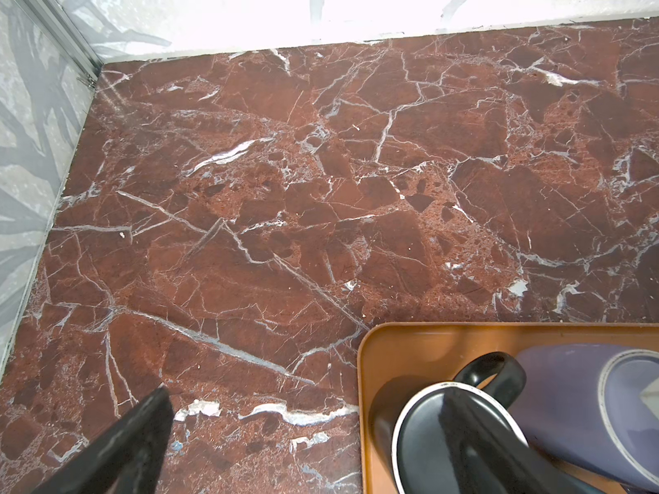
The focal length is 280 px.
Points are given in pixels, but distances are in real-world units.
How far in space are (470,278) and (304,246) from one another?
18.1 cm

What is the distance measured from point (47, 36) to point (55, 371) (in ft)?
1.492

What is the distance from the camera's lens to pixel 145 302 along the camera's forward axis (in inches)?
11.50

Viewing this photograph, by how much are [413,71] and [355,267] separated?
0.293 meters

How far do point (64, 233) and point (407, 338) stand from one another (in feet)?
1.378

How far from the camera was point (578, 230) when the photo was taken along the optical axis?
33.0 centimetres

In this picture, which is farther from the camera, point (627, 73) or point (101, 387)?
point (627, 73)

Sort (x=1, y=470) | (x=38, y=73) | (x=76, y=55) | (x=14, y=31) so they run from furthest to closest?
(x=76, y=55) > (x=38, y=73) > (x=14, y=31) > (x=1, y=470)

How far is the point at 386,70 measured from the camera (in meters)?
0.411

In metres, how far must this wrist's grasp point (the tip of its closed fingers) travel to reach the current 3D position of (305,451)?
0.199

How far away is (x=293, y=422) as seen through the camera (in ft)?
0.846

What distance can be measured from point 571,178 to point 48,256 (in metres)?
0.632

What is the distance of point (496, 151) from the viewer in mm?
364

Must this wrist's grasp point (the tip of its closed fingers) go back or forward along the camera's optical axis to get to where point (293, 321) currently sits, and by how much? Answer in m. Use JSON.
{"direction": "forward", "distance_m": 0.195}

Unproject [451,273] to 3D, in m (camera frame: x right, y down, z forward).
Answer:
(0.129, 0.027, 0.310)

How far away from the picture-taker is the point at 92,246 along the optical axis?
31.3 cm

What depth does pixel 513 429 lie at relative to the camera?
0.174 meters

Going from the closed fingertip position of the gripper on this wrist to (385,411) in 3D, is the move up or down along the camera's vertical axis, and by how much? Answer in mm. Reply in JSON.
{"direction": "down", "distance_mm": 78}

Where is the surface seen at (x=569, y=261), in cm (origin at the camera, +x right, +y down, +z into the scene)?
(25.1, 1.4, 31.7)

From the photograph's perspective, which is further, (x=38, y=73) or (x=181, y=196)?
(x=38, y=73)

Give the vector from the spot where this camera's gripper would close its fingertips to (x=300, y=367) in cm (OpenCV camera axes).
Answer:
(-2.0, 6.1, 18.0)

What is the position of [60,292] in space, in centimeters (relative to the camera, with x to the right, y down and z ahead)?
(-31.0, 5.0, 29.3)

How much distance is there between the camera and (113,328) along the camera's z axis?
28.2cm

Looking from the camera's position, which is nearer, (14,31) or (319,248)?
(319,248)

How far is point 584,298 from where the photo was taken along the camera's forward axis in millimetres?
304

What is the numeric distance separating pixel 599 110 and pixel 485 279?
0.914ft

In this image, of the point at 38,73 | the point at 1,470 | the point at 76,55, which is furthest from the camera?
the point at 76,55
